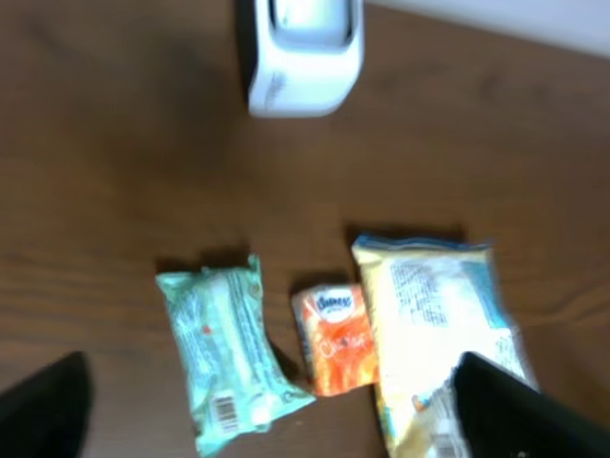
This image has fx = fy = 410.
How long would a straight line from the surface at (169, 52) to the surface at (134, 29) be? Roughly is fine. Around 33 mm.
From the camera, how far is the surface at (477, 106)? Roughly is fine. Around 471 mm.
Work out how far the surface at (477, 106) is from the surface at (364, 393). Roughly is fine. Around 331 mm.
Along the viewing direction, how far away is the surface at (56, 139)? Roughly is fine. Around 286 mm.
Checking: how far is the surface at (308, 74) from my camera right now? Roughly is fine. Around 310 mm.
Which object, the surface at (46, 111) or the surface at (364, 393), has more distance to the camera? The surface at (364, 393).
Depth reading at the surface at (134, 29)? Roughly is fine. Around 329 mm.
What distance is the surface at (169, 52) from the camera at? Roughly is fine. Around 337 mm.
